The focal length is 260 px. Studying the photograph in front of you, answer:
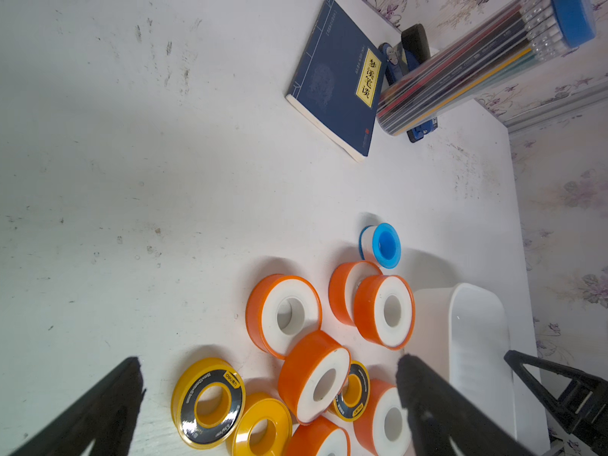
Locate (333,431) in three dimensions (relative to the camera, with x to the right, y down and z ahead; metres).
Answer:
(0.025, 0.170, 0.234)

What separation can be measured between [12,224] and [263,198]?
0.618 feet

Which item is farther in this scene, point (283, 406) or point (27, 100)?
point (283, 406)

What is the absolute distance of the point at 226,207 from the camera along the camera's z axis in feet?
0.775

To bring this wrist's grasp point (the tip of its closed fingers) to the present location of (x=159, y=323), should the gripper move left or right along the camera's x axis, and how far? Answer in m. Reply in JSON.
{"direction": "left", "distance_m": 0.104}

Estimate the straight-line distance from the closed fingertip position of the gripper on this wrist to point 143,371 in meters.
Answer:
0.148

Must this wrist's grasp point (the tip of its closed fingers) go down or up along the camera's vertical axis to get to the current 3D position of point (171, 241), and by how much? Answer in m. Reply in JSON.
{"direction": "up", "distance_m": 0.039}

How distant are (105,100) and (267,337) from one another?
0.738 ft

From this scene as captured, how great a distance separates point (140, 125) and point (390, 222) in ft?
1.067

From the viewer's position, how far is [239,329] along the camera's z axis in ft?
0.755

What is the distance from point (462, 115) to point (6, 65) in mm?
706

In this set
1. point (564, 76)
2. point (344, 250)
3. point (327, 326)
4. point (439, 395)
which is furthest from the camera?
point (564, 76)

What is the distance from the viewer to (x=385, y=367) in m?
0.340

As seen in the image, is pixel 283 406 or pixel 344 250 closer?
pixel 283 406

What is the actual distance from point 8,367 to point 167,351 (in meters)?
0.090

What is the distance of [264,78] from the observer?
0.283 meters

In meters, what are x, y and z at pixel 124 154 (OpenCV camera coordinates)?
(-0.144, -0.055, 0.190)

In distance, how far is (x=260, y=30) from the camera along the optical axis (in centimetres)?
28.9

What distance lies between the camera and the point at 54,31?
0.565 ft

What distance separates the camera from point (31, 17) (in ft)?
0.540

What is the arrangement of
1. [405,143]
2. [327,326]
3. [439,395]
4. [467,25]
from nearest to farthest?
1. [439,395]
2. [327,326]
3. [405,143]
4. [467,25]

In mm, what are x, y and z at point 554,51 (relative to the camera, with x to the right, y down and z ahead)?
(236, -158, 268)

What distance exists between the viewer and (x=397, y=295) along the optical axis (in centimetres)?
29.3

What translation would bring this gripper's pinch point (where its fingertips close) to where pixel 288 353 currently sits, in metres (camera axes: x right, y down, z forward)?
(-0.005, 0.055, 0.133)

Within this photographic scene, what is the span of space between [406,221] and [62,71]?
0.419 meters

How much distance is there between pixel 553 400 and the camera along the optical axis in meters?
0.340

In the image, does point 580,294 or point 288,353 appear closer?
point 288,353
